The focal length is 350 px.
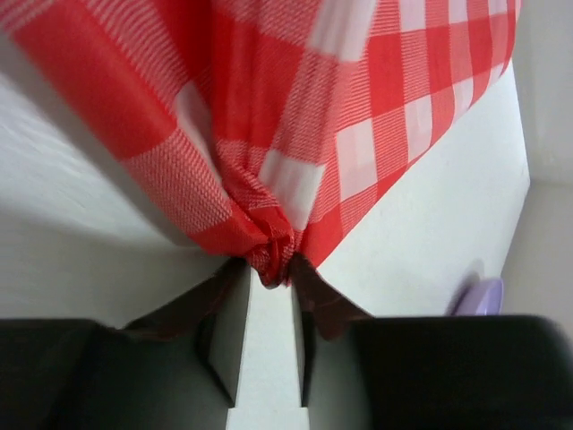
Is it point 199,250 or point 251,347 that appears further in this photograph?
point 251,347

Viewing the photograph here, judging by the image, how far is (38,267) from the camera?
3.86 inches

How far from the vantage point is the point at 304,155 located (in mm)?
122

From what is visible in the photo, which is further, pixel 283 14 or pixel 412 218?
pixel 412 218

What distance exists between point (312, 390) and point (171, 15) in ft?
0.339

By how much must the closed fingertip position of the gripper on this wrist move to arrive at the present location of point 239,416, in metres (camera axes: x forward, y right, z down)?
(0.025, -0.019, 0.082)

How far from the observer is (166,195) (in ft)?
0.362

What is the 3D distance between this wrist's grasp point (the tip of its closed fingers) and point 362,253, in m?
0.094

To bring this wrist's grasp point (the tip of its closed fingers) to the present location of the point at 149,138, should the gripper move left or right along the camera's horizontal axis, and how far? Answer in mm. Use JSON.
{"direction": "left", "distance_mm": 34}

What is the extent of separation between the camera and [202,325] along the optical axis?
74 millimetres

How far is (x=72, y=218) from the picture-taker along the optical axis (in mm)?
101

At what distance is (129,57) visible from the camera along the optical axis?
9.2cm

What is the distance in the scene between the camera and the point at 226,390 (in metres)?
0.098

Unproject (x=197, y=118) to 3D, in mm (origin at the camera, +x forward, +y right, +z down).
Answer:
(113, -30, -33)

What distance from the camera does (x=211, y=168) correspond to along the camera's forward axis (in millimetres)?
115

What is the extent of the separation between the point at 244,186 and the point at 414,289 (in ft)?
0.795

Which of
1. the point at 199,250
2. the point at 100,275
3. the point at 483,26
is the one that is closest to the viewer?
the point at 100,275

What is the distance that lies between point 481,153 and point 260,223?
1.148ft

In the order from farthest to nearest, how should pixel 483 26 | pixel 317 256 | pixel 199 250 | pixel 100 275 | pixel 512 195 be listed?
pixel 512 195 → pixel 483 26 → pixel 317 256 → pixel 199 250 → pixel 100 275

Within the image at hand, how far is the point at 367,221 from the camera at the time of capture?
223 millimetres

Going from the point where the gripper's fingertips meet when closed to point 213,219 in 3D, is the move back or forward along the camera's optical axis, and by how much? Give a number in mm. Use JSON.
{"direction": "back", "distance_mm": 32}

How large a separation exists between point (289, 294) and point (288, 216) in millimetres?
66

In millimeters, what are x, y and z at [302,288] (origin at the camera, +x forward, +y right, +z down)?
(100, 4, 20)

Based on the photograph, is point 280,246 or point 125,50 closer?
point 125,50

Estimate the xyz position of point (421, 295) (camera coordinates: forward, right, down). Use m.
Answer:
(0.328, 0.124, 0.070)

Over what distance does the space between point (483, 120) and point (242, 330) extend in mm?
354

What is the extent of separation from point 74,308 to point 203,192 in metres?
0.054
